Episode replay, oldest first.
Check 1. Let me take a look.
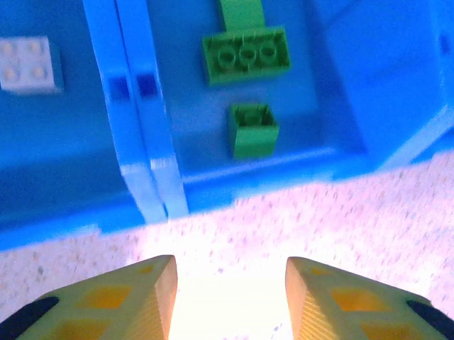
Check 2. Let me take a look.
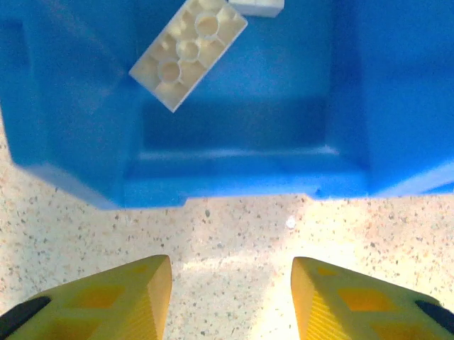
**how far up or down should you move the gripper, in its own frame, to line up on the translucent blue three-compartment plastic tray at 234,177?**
Roughly 0.5 centimetres up.

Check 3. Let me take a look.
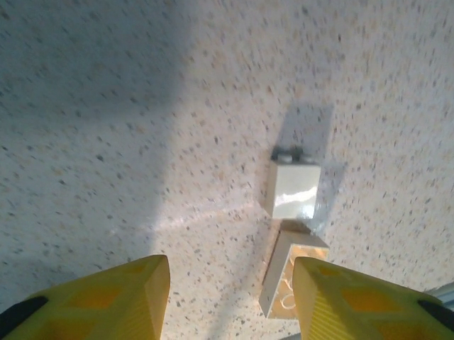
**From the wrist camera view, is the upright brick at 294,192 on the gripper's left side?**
No

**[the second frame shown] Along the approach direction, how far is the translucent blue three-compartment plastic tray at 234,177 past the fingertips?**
5.6 centimetres in the pointing direction.

